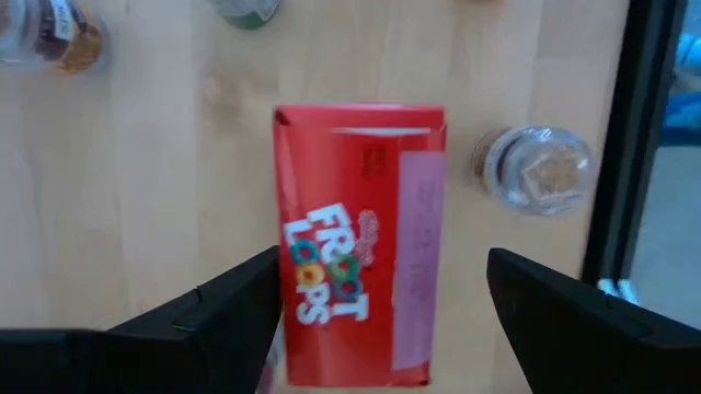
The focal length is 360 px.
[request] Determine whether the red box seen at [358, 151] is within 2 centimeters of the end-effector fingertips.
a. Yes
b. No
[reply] b
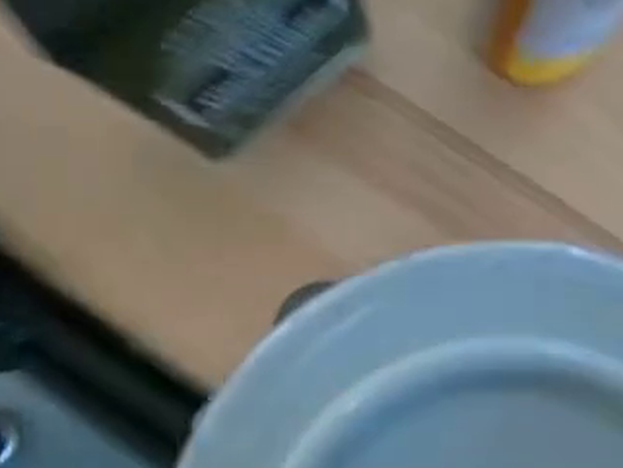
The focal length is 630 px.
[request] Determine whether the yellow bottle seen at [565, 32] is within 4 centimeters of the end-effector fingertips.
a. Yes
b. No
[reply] b
